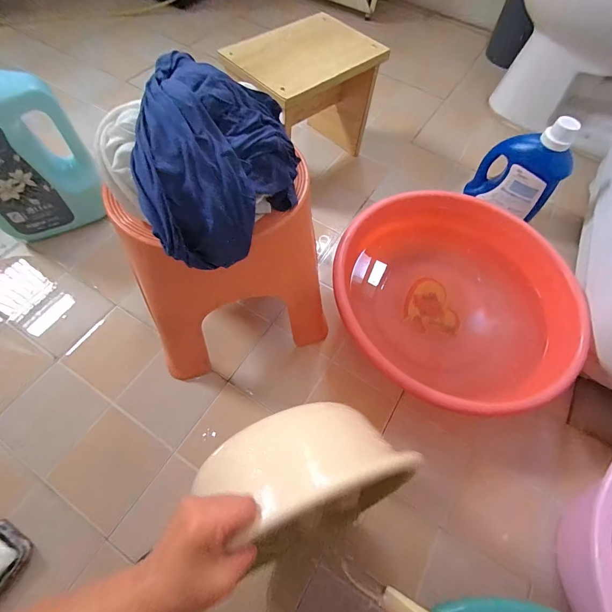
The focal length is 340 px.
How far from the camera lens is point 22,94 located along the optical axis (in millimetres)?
601

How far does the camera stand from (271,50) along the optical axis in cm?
73.3

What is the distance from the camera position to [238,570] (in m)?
0.281

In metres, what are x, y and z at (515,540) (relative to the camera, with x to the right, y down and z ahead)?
(0.350, 0.392, 0.560)

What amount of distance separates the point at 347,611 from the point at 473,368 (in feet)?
1.482

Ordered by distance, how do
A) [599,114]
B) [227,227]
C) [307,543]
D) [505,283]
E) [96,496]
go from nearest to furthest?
[227,227] < [307,543] < [96,496] < [505,283] < [599,114]

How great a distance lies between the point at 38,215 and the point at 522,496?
109.4 centimetres

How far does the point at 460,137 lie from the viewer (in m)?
1.086

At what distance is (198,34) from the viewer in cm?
143.7

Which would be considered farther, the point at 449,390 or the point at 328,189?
the point at 328,189

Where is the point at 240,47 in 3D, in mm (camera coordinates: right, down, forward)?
(-143, -560, 728)

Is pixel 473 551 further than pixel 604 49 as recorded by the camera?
No

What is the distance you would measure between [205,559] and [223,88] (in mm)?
446

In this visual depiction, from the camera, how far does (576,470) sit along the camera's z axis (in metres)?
0.609

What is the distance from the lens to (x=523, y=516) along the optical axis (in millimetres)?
574

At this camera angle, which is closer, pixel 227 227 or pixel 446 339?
pixel 227 227

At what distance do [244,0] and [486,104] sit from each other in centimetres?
118.5

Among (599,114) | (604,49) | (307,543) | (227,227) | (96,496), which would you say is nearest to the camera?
(227,227)

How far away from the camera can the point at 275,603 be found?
0.500 metres

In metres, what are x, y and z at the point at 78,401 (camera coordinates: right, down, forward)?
(-0.406, 0.170, 0.599)

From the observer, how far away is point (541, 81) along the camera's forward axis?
41.35 inches

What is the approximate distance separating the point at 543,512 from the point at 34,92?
117.3 centimetres

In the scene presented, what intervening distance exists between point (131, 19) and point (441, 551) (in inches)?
80.52
